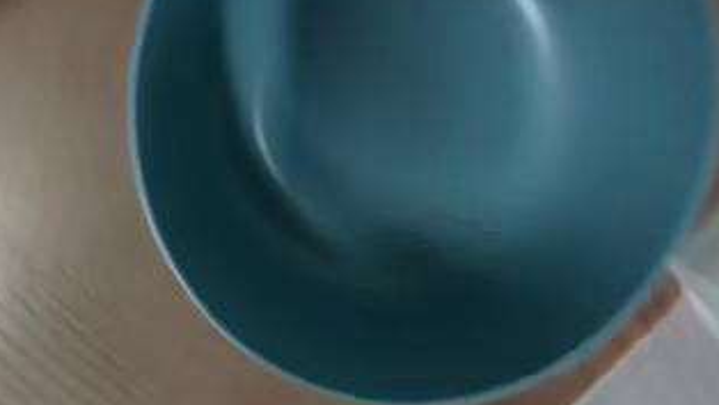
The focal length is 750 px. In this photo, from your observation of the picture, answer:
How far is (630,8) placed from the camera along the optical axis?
0.234 metres

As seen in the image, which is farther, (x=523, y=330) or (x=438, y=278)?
(x=438, y=278)

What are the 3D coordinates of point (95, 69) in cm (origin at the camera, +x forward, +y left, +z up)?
(23.8, 8.4, 4.2)

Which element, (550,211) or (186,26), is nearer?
(186,26)

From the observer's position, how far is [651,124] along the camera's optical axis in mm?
240

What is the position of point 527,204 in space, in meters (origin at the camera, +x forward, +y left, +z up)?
(0.273, -0.062, -0.001)

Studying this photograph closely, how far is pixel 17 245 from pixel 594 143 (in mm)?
197

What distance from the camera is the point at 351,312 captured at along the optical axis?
0.254 m

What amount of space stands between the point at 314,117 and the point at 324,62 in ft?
0.061

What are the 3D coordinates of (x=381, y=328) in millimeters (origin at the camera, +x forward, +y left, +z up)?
(251, -7, -43)

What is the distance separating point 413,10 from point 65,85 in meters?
0.116

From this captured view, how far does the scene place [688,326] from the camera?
0.312 m

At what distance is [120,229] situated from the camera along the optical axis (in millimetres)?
249

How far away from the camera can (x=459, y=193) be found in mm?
272

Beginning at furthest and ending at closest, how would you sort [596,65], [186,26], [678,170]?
[596,65] → [678,170] → [186,26]

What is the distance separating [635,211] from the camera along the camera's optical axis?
241 millimetres

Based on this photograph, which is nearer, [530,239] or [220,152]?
[220,152]

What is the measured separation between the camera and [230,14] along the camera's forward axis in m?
0.234

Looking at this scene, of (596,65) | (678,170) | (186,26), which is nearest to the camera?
(186,26)

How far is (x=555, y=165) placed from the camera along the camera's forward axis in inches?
10.62

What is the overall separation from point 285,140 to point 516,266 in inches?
3.66

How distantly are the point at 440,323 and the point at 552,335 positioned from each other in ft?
0.128

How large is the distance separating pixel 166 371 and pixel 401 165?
111 millimetres
